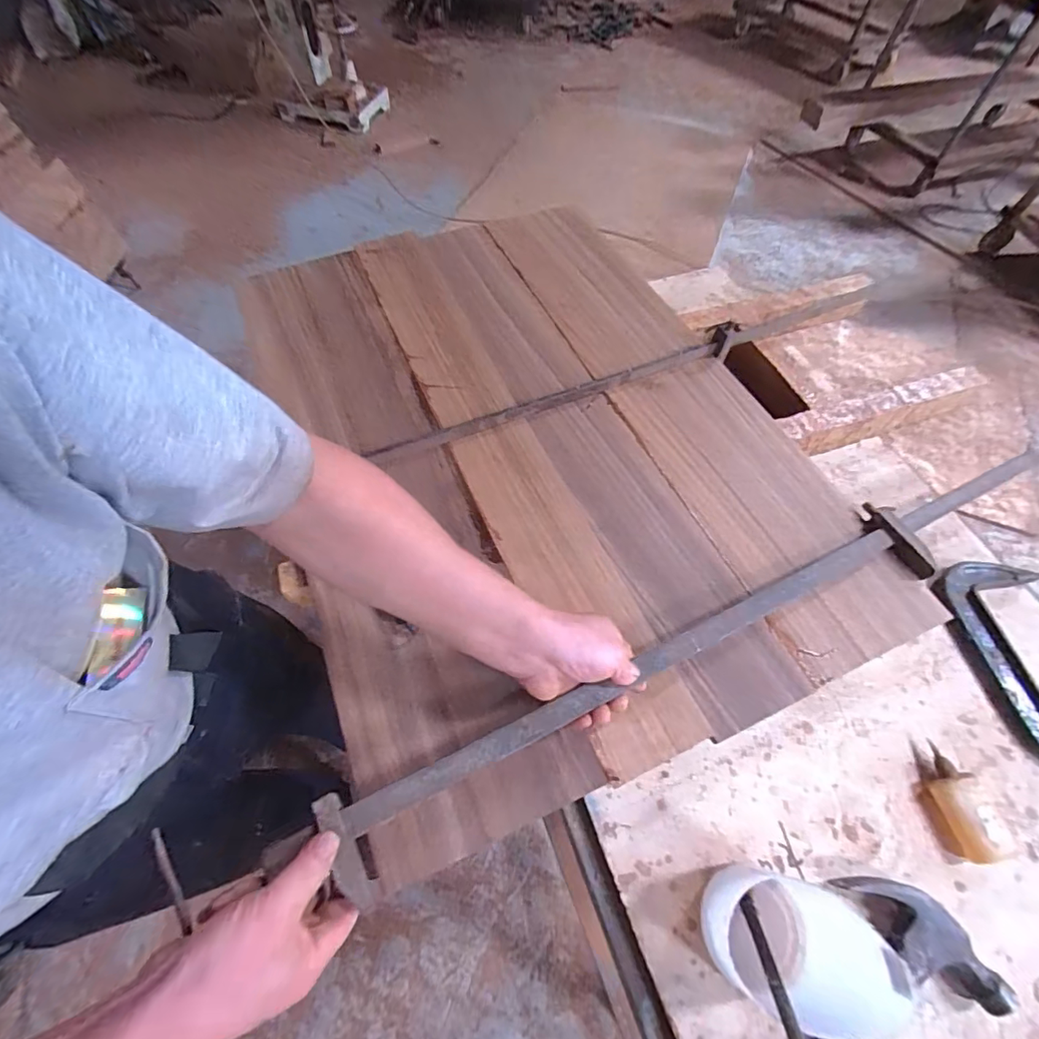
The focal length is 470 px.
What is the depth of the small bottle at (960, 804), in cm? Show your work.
Opposite edges: (914, 742), (996, 863)
True span ~ 14.5 cm
Span in pixels = sqrt((996 - 914)**2 + (863 - 742)**2) = 146 px
Distance = focal length * true span / span in pixels = 470 * 14.5 / 146 = 46.7 cm
